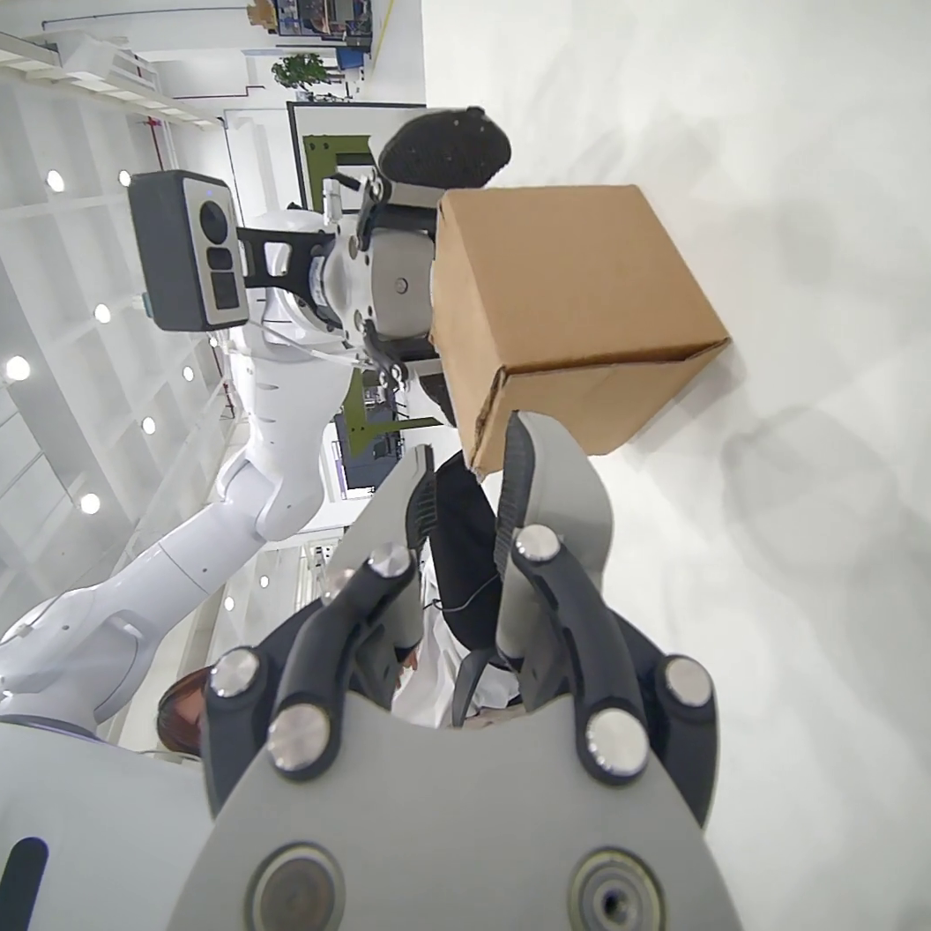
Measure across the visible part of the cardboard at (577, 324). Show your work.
Physical size ~ 11.3 cm
Endpoints: (554, 187), (600, 453)
Size in pixels = sqrt((600 - 554)**2 + (453 - 187)**2) = 270 px
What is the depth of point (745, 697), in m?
0.150
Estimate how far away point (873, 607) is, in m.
0.101
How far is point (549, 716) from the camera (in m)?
0.060
